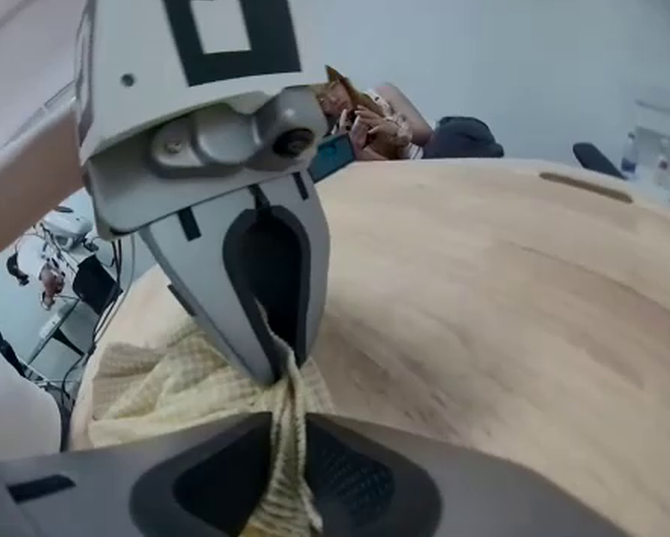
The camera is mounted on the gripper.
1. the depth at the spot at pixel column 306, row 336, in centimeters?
Roughly 13.4 centimeters.
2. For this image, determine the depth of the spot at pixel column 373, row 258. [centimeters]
Roughly 22.6 centimeters.
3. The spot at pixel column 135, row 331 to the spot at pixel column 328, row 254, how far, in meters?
Roughly 0.353 meters.
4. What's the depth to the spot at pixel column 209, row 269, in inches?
Roughly 3.7 inches.
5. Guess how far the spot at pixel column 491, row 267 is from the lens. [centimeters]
Roughly 17.4 centimeters.
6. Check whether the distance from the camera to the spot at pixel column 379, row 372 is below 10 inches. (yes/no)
Yes.
